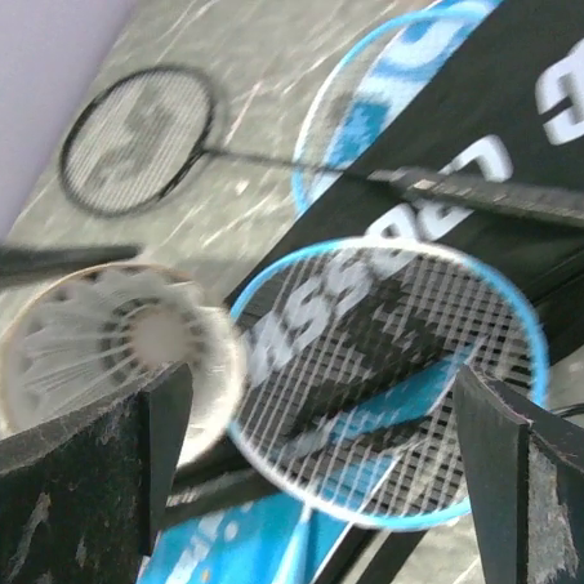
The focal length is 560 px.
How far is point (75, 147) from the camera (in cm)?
69.1
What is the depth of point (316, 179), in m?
0.495
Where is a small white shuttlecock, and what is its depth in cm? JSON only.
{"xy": [123, 321], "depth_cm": 18.5}
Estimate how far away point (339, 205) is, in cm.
46.7
